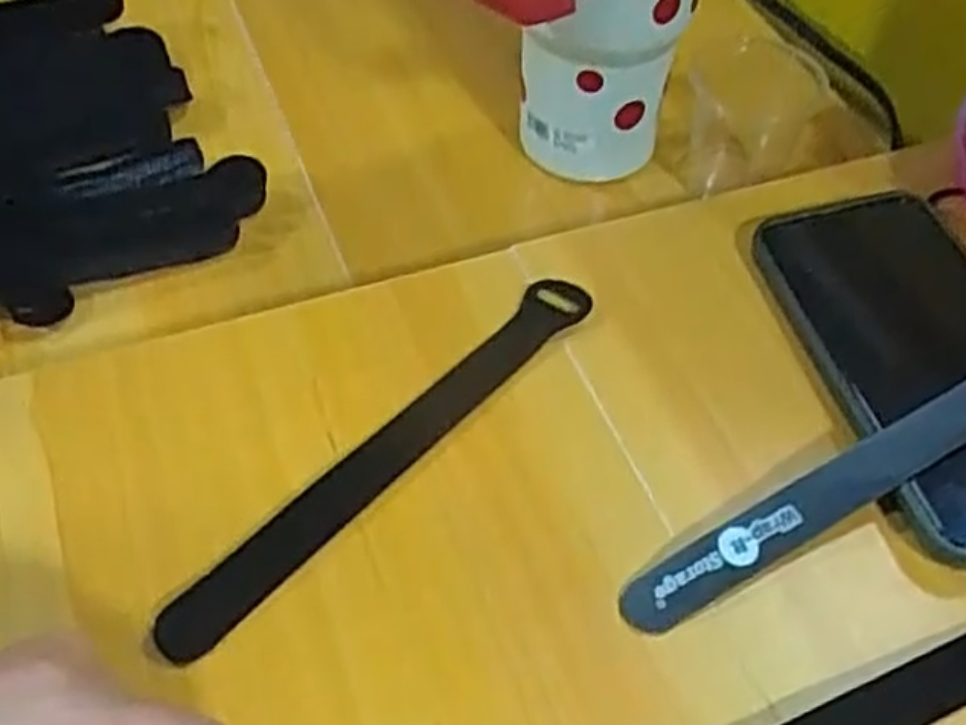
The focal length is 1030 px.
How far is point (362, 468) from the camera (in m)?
0.36
